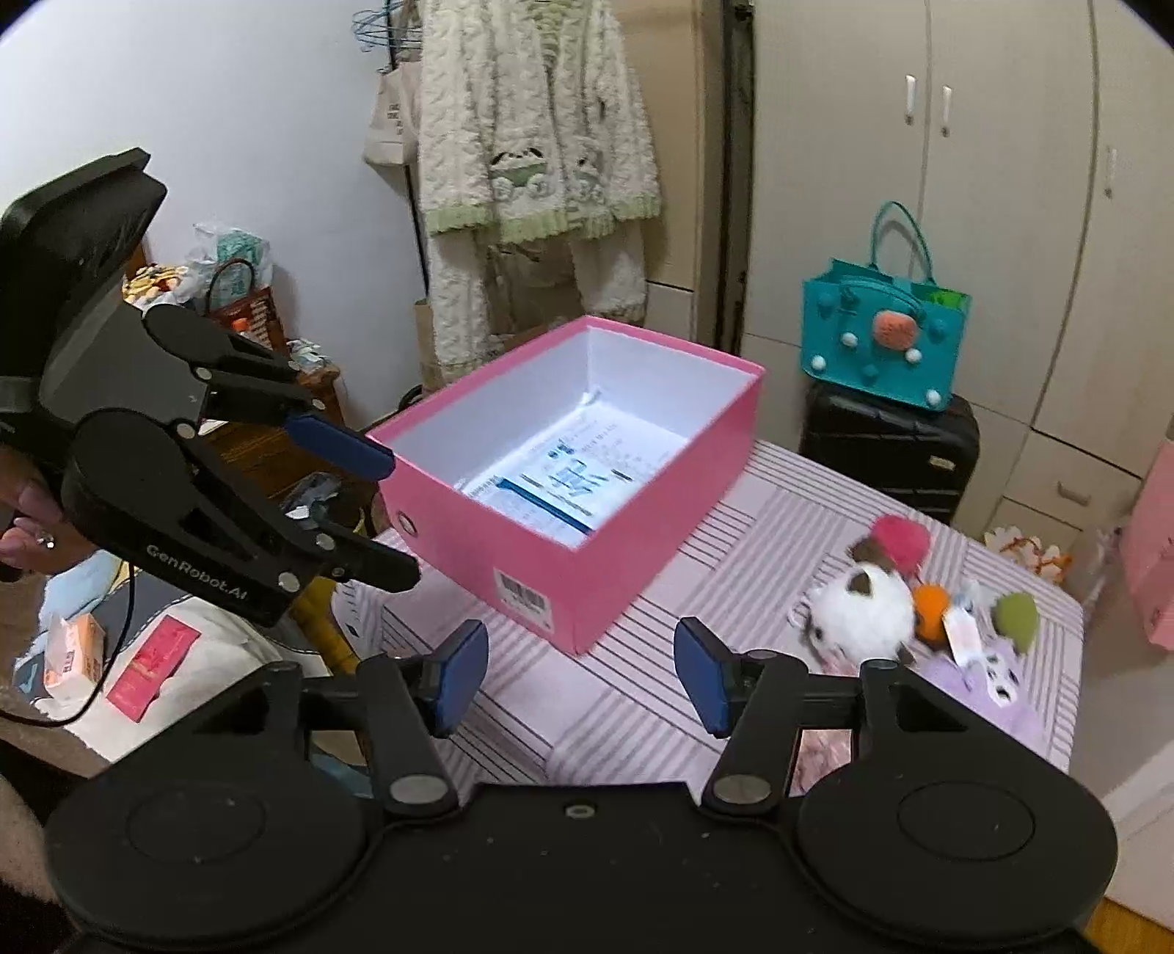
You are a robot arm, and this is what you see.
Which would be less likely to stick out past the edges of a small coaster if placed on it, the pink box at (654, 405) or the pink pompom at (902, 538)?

the pink pompom

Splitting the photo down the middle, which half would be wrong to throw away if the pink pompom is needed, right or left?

right

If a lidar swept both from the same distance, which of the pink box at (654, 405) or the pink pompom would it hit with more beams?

the pink box

